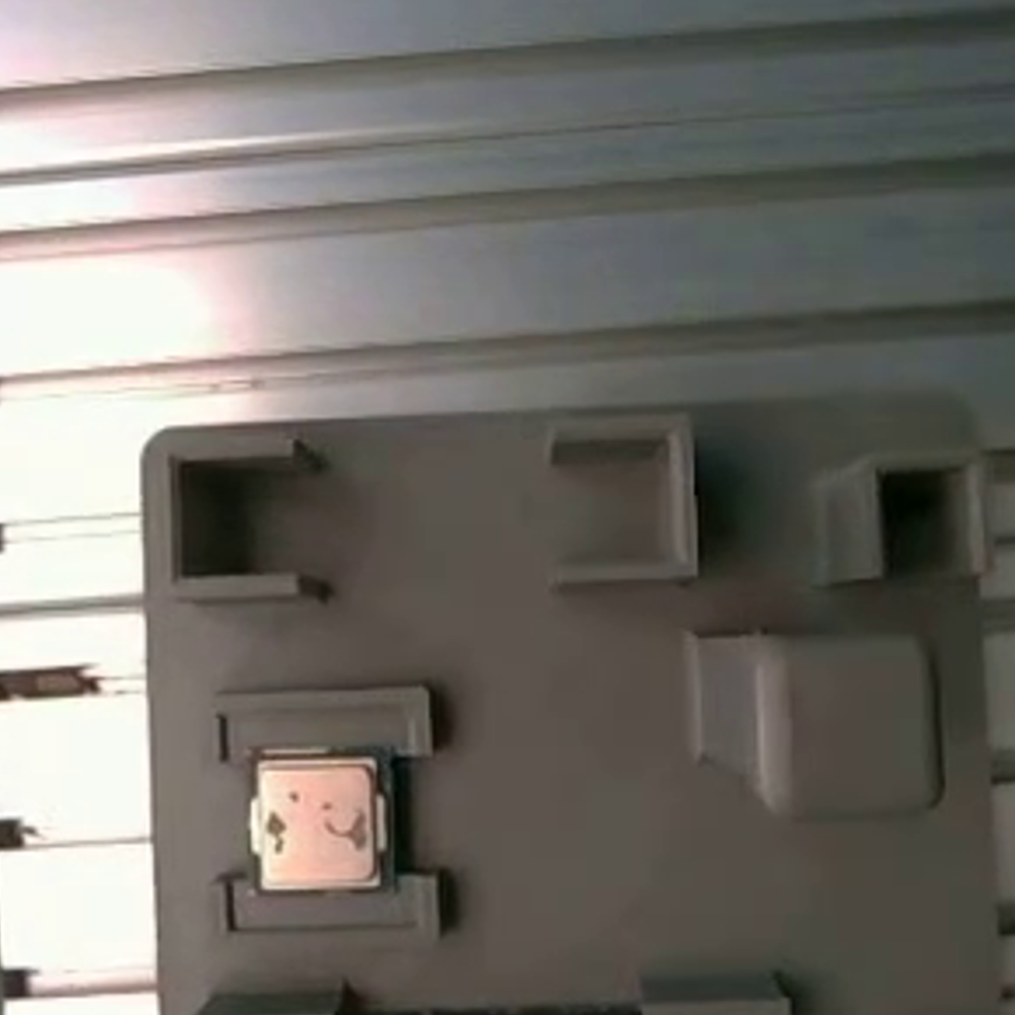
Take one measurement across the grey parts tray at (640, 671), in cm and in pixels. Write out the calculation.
Actual size ≈ 21.7 cm
Edges: (154, 826), (987, 797)
Size in pixels = √((987 − 154)² + (826 − 797)²) = 834 px
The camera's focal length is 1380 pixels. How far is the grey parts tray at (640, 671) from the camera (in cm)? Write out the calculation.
Depth = focal length × actual size ÷ size in pixels = 1380 × 21.7 ÷ 834 = 35.9 cm
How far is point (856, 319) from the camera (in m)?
0.37
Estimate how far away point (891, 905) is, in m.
0.36
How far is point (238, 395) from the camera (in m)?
0.37
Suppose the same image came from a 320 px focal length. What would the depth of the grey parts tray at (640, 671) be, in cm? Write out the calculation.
Depth = focal length × actual size ÷ size in pixels = 320 × 21.7 ÷ 834 = 8.3 cm
